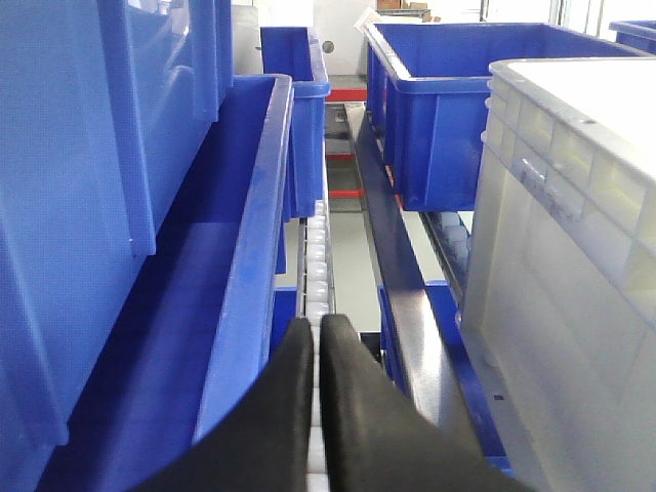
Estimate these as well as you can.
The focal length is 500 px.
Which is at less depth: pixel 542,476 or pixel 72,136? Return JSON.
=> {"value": "pixel 72,136"}
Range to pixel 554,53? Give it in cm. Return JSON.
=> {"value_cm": 86.5}
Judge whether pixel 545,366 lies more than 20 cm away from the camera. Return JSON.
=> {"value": true}
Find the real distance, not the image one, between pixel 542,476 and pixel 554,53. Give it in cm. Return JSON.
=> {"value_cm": 77.0}
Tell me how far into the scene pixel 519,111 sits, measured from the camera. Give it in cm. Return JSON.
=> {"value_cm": 29.1}
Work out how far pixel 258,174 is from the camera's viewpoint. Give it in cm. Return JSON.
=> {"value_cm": 30.7}
